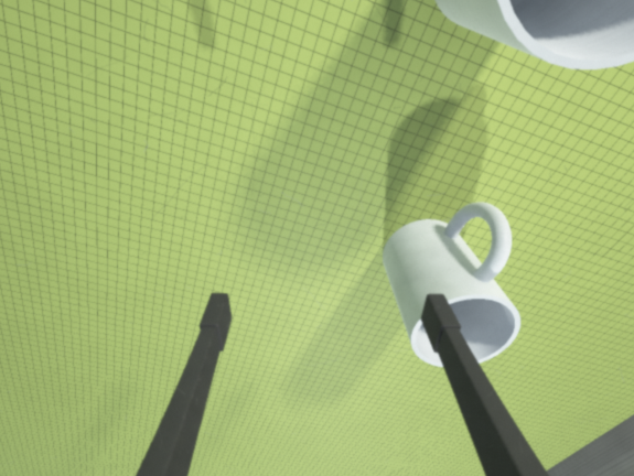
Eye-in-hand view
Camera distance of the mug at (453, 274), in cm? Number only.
20.3
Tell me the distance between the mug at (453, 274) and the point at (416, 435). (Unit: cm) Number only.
33.8
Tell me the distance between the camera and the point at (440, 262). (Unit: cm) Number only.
21.5
